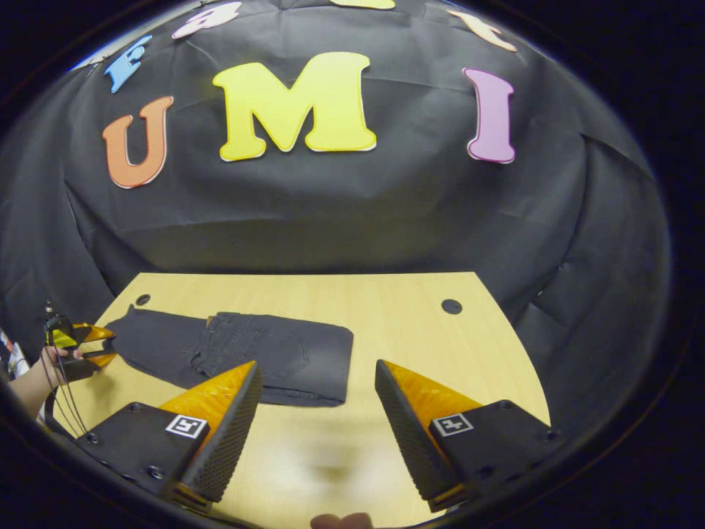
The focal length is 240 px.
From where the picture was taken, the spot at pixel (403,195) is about 505 mm away.
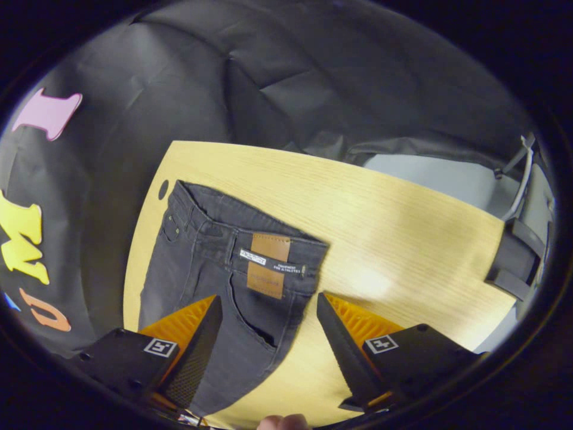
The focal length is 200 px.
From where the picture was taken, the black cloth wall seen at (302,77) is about 519 mm away.
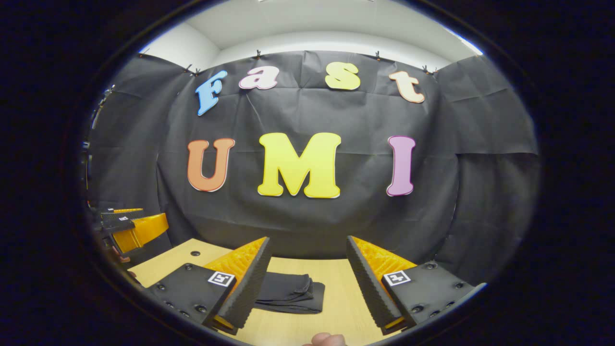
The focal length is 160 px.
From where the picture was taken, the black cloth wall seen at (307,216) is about 605 mm away.
